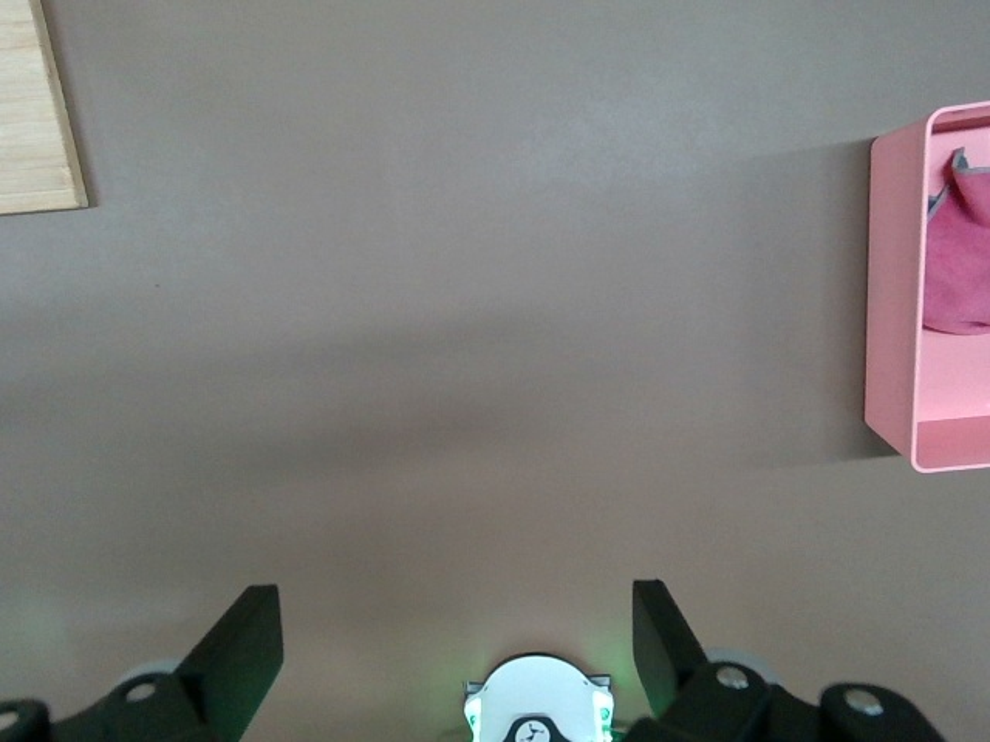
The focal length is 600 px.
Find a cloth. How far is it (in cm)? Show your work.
Pixel: (959, 262)
Edges: (956, 152), (956, 333)
Span in the image = 333 - 152 = 181 px
Real span ≈ 17.5 cm
Depth = focal length · real span / span in the image = 600 · 17.5 / 181 = 58.0 cm
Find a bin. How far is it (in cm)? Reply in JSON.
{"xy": [893, 279], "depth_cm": 56.2}
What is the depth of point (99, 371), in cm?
68.1
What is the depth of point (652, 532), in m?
0.694
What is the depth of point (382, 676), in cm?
76.2
